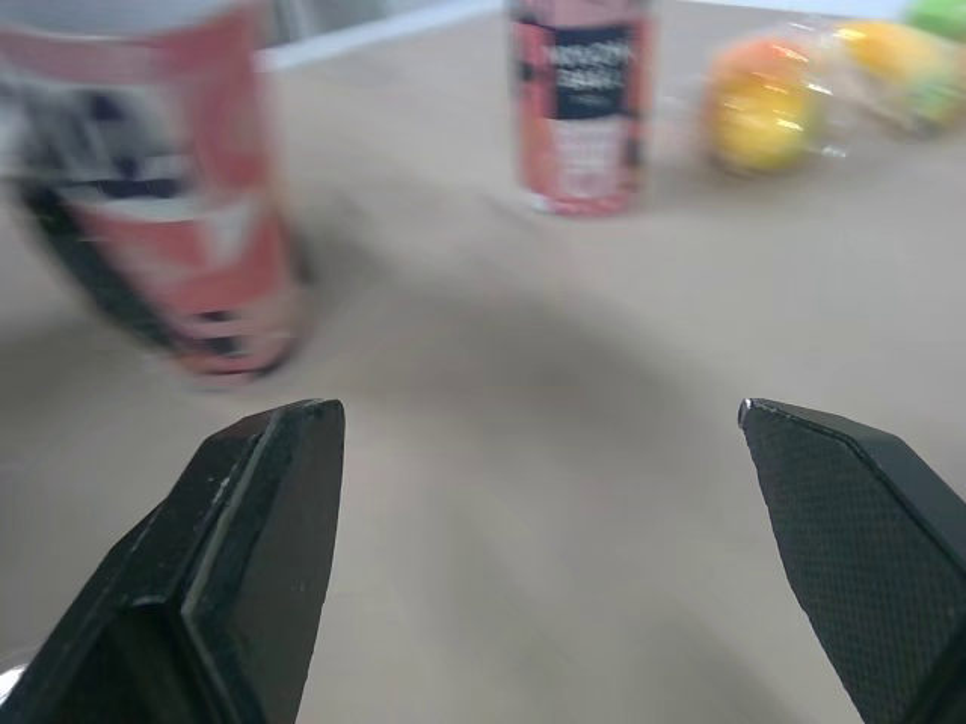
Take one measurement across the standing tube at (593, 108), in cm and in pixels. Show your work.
Real size ≈ 6.6 cm
Edges: (518, 108), (645, 108)
Apparent size = 645 − 518 = 127 px
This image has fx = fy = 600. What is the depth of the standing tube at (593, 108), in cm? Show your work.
Depth = focal length × real size / apparent size = 600 × 6.6 / 127 = 31.2 cm
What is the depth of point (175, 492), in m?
0.065
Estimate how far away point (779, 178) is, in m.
0.334
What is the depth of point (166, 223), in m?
0.183
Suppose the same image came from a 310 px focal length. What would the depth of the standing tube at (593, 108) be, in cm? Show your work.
Depth = focal length × real size / apparent size = 310 × 6.6 / 127 = 16.1 cm
